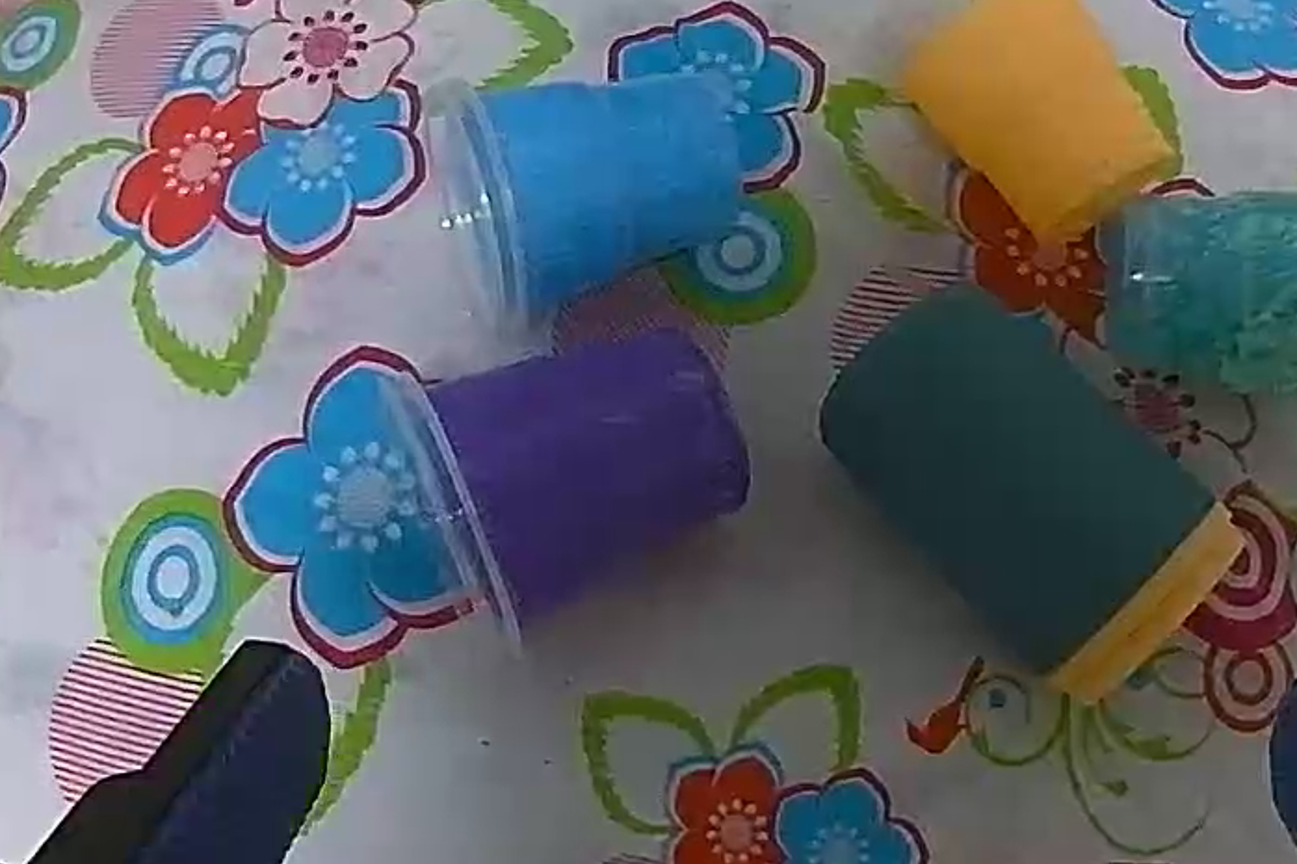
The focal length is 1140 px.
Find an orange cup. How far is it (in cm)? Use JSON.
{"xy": [1034, 119], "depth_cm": 34.3}
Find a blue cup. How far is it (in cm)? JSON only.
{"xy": [591, 179], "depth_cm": 31.0}
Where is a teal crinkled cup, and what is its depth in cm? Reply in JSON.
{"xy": [1247, 283], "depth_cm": 31.0}
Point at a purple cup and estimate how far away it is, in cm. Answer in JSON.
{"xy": [576, 474], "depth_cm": 26.7}
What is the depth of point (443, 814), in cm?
28.1
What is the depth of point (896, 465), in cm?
29.5
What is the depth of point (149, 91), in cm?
38.5
